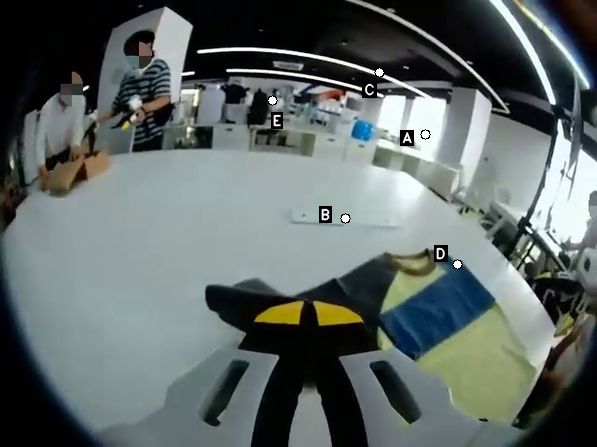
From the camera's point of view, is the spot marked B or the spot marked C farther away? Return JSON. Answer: {"estimate": "spot marked C"}
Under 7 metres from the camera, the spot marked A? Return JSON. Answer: {"estimate": true}
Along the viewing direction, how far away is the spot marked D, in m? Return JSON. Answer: {"estimate_m": 0.37}
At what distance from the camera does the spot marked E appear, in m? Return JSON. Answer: {"estimate_m": 4.55}
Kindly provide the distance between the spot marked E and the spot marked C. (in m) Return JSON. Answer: {"estimate_m": 2.99}
